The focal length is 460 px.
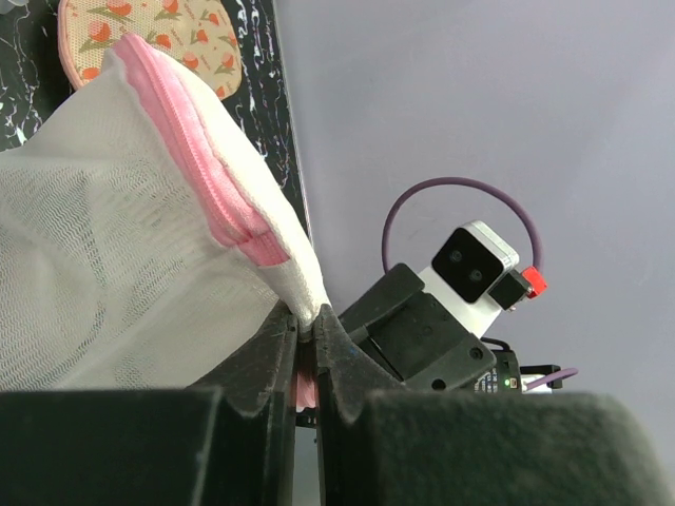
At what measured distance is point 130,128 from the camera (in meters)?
0.142

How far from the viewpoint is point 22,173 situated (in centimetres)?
14.8

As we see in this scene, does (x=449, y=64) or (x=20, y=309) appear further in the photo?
(x=449, y=64)

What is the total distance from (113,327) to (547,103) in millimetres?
724

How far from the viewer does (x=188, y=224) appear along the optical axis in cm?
14.3

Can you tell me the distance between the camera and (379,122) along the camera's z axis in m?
0.841

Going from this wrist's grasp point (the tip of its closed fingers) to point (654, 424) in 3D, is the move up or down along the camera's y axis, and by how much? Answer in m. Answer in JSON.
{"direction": "down", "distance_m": 0.231}

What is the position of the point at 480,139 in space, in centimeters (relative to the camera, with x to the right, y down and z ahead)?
(23.2, -18.5, 75.7)

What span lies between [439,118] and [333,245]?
305 millimetres

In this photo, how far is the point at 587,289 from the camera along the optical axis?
704 millimetres

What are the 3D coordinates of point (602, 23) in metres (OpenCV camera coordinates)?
(0.375, -0.325, 0.663)

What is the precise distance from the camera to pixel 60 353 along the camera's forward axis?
5.92 inches

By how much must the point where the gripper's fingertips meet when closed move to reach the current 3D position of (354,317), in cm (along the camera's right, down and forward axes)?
(2.1, 1.9, 11.9)

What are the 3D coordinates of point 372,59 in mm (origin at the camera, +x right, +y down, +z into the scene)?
(64, -353, 838)

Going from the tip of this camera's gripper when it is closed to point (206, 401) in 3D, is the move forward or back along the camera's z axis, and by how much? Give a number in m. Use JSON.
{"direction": "back", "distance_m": 0.114}

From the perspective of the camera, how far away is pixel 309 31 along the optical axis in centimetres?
89.7

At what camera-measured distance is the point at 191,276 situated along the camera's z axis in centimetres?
14.6

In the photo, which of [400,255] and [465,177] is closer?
[465,177]

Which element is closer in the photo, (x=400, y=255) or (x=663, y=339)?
(x=663, y=339)

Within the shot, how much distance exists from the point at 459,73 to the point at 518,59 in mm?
91

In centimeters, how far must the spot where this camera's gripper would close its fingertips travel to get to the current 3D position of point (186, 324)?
4.0

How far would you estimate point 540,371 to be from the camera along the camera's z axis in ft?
1.875

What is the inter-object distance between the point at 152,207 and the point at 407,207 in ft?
2.335

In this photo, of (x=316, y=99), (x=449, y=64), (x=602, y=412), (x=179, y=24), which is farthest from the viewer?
(x=316, y=99)

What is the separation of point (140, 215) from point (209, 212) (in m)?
0.045

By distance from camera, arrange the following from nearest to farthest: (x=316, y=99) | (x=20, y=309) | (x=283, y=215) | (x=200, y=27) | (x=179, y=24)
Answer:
(x=283, y=215), (x=20, y=309), (x=179, y=24), (x=200, y=27), (x=316, y=99)

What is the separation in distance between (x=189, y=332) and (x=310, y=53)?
86.1cm
